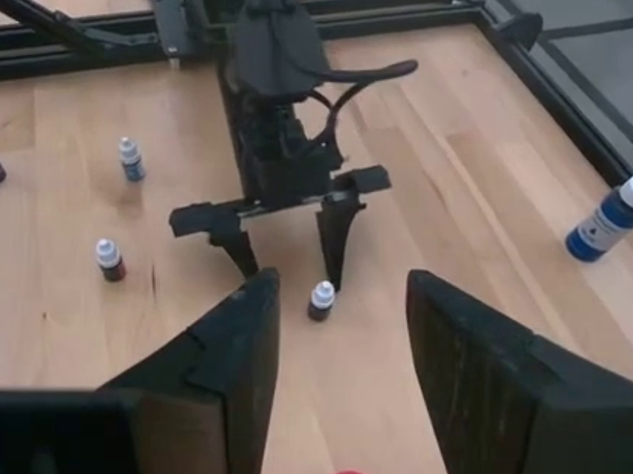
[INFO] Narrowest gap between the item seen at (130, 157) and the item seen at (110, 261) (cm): 9.5
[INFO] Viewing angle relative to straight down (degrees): 34
